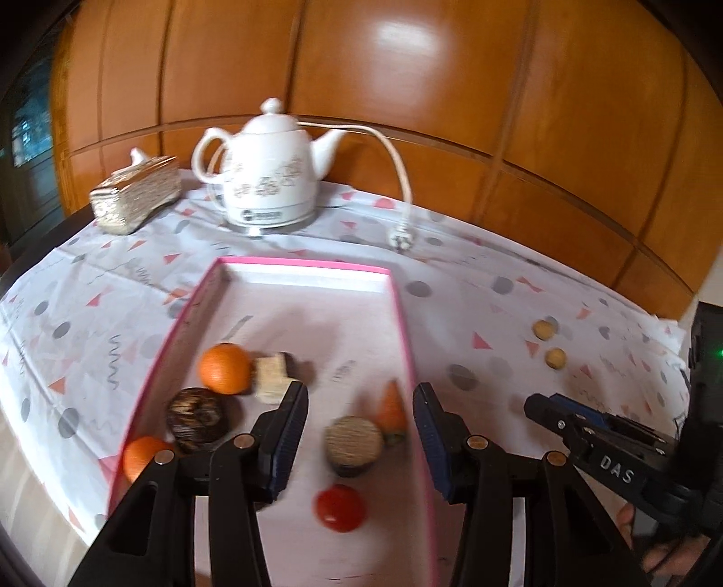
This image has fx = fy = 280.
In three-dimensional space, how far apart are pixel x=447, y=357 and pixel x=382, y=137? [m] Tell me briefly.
The distance is about 0.323 metres.

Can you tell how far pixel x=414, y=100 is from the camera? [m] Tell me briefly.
I'd estimate 0.352 metres.

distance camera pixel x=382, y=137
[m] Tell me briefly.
Maybe 0.351 metres.

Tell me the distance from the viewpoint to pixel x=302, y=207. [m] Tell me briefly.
It's about 0.383 metres away.

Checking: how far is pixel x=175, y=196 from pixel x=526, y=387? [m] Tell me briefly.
Estimated: 0.665 metres.

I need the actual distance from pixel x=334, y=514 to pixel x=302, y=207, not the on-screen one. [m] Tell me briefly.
I get 0.381 metres.

